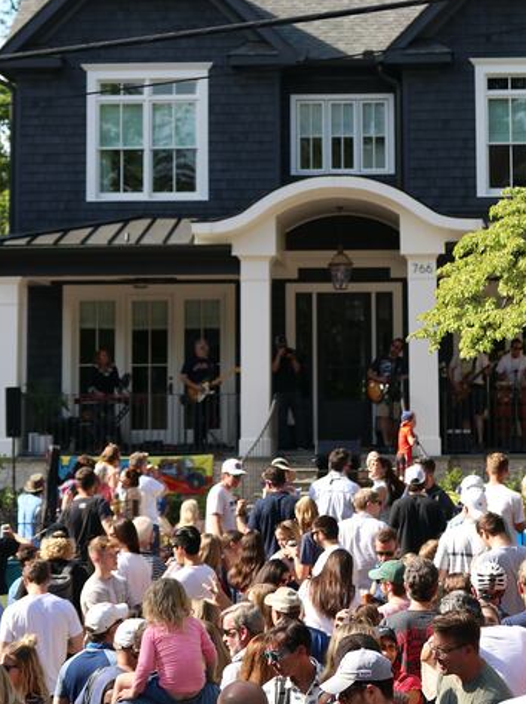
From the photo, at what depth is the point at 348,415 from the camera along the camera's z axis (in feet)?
78.2

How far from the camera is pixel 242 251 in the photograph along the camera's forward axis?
21335 mm

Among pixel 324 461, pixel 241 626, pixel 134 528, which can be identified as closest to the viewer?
pixel 241 626

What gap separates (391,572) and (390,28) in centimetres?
1791

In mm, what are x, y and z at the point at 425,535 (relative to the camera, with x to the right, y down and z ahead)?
(1417, 1595, 11873)

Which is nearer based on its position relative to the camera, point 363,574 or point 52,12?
point 363,574

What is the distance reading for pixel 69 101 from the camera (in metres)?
23.7

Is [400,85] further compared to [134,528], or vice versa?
[400,85]

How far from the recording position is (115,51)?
23.5 meters

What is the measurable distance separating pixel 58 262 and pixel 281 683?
1609cm

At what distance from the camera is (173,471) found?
21.3 metres

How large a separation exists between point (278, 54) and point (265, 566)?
15.9m

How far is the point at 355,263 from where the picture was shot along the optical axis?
23504 mm

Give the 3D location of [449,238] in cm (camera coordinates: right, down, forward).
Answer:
(290, -177, 2103)

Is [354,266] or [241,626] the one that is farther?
[354,266]

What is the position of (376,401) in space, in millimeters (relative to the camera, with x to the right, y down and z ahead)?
(1836, 803, 21963)

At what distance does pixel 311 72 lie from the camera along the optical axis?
2381 cm

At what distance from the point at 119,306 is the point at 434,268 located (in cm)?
621

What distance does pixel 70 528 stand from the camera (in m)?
12.5

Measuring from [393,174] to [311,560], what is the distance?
14.3 metres

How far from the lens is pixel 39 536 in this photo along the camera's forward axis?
15.5 m

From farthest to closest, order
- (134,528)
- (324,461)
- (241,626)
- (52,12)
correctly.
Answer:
(52,12), (324,461), (134,528), (241,626)

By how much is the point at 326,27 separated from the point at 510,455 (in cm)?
870
